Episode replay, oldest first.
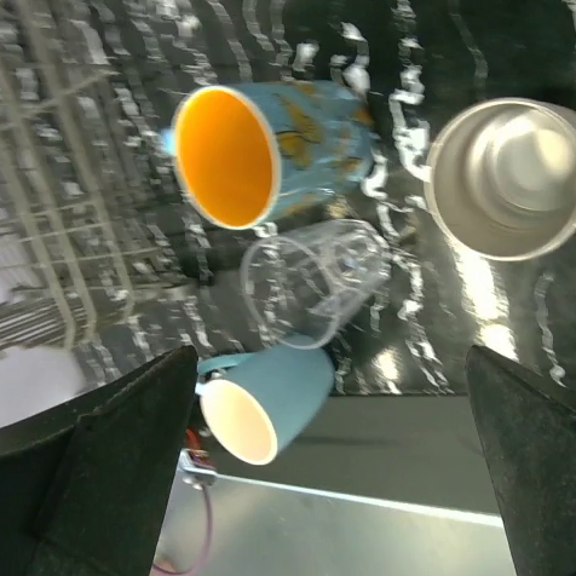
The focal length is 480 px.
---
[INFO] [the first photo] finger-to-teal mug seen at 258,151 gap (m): 0.223
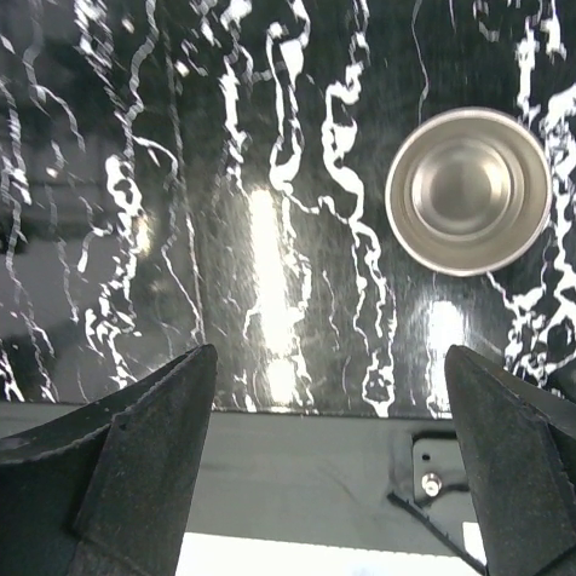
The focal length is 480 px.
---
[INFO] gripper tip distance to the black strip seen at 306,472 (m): 0.261
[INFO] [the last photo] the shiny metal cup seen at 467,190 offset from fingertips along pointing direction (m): 0.165
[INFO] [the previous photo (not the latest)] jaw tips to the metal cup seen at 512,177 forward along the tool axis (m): 0.167
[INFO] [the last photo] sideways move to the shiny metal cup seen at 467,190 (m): 0.087 to the right
